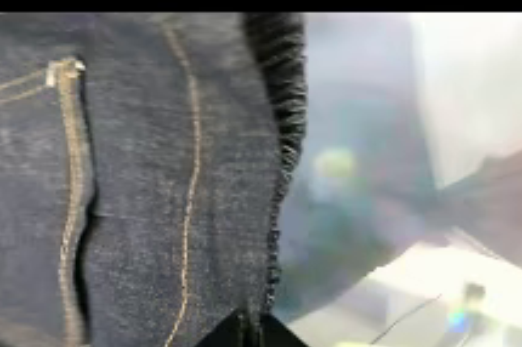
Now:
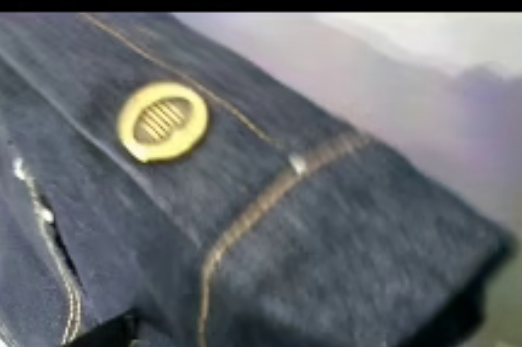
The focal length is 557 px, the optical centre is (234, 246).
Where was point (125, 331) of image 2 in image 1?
on the gripper
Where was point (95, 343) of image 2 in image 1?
on the gripper
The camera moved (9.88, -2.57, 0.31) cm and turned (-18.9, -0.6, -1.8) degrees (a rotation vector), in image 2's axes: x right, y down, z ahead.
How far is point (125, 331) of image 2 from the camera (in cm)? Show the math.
Same point in image 1: it moves with the camera, so can't triangulate
Estimated depth ≈ 15.4 cm
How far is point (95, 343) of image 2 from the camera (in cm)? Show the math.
Same point in image 1: it moves with the camera, so can't triangulate
Estimated depth ≈ 13.9 cm
